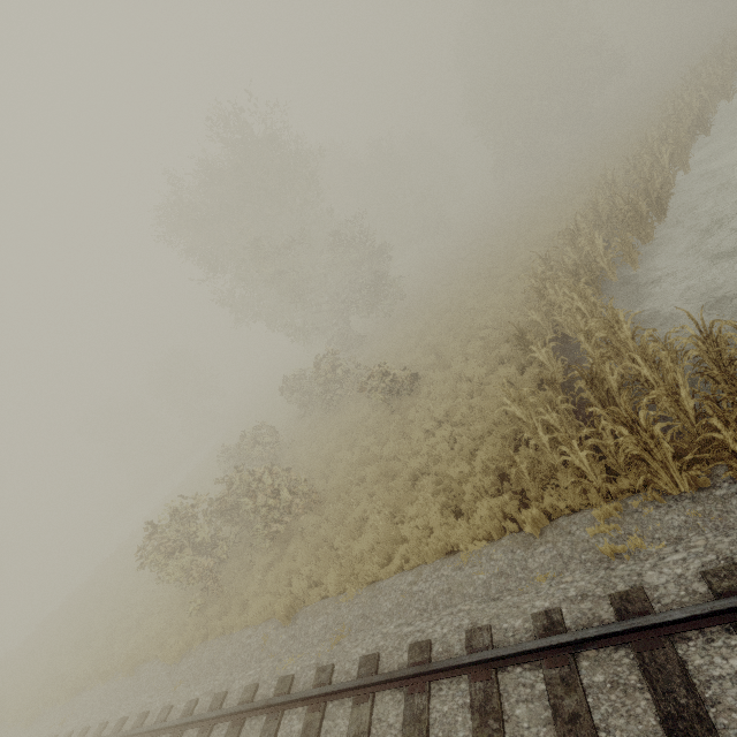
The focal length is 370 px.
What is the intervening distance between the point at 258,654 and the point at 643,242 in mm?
16804

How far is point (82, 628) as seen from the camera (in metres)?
19.0

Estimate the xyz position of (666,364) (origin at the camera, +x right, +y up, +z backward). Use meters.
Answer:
(5.06, 0.07, -6.26)

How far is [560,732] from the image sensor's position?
396 centimetres

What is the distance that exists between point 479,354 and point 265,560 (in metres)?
10.1

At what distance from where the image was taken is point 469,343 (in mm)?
14883

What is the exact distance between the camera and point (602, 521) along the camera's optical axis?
559cm

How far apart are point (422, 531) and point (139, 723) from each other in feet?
27.2

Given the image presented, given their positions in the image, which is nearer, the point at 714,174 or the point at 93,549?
the point at 714,174

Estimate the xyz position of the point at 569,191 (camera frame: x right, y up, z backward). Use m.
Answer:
(12.19, 10.73, -22.36)

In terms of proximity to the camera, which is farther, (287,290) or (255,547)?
(287,290)

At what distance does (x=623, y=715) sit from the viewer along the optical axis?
3791mm

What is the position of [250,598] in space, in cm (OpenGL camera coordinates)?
(-339, -659, -1057)

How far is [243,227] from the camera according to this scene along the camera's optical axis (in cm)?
2272

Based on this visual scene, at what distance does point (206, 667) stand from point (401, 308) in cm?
2466

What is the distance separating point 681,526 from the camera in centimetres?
491

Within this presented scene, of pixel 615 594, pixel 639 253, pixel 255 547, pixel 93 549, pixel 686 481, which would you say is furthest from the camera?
pixel 93 549

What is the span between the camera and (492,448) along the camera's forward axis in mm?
8453

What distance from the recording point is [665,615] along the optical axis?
4008 millimetres

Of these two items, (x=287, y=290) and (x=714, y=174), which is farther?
(x=287, y=290)

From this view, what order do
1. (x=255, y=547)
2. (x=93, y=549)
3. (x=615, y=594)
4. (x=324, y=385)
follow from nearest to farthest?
(x=615, y=594) → (x=255, y=547) → (x=324, y=385) → (x=93, y=549)
